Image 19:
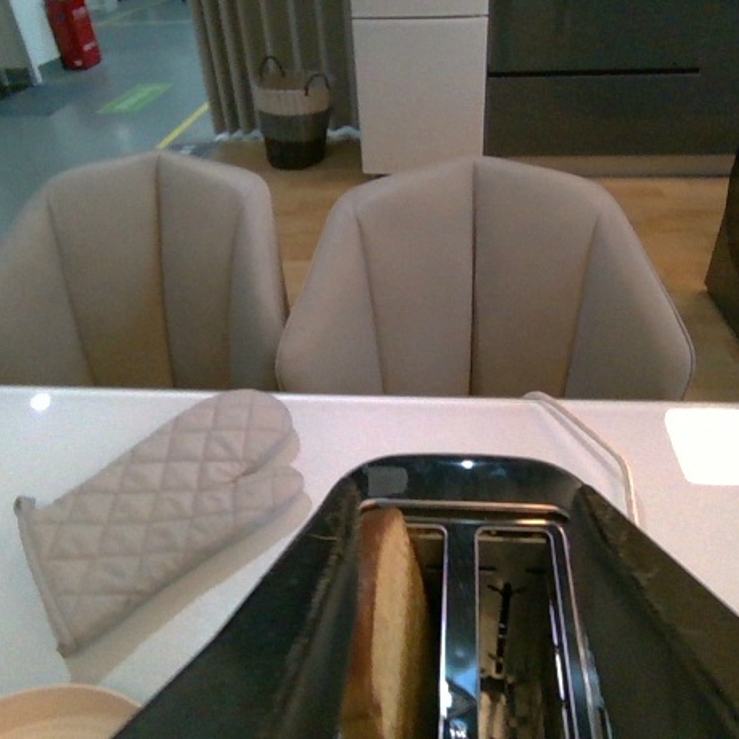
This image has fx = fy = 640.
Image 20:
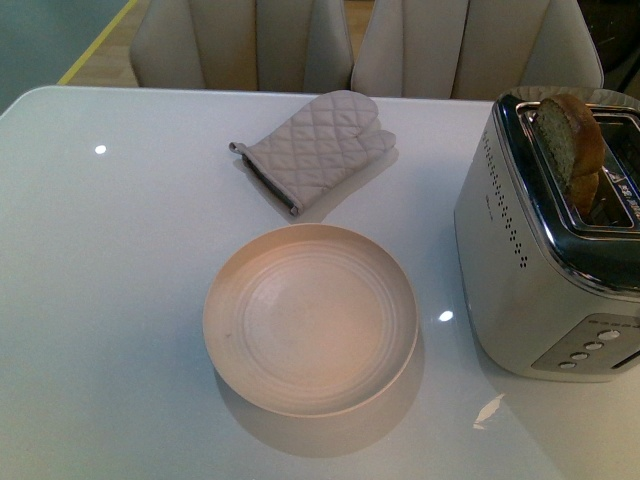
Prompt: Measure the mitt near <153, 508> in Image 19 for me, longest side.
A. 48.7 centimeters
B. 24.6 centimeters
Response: B

